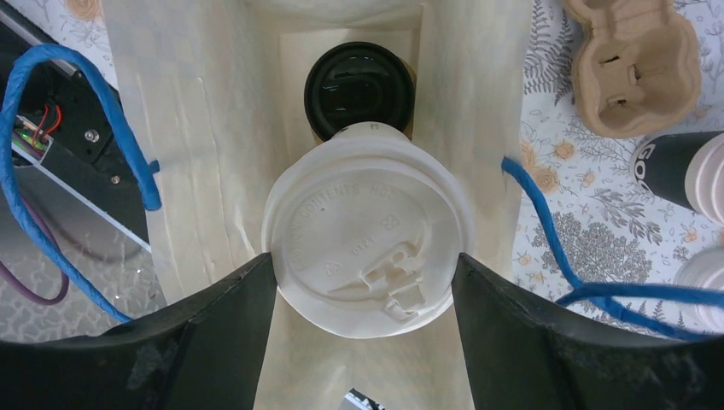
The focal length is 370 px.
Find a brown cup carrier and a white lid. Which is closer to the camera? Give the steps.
Brown cup carrier: at (637, 74), depth ≈ 37.8 cm
White lid: at (368, 226), depth ≈ 14.0 cm
Depths: 14.0 < 37.8
Answer: white lid
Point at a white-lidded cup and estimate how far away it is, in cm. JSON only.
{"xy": [677, 162], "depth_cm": 33.9}
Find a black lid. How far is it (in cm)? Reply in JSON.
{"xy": [360, 63], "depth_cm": 29.8}
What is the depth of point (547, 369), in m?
0.068
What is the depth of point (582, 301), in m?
0.459
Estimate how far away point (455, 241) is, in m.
0.141
